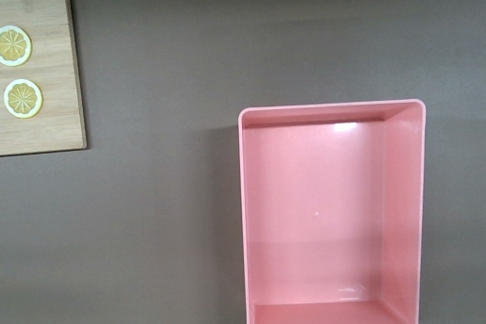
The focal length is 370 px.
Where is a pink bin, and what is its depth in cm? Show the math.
Position in the image: (332, 172)
Edge pixels: (243, 223), (421, 216)
Apparent size = √((421 − 243)² + (223 − 216)²) = 178 px
Real size ≈ 25.7 cm
Depth = focal length × real size / apparent size = 370 × 25.7 / 178 = 53.4 cm
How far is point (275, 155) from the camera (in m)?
0.579
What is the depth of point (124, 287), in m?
0.621
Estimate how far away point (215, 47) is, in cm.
55.6
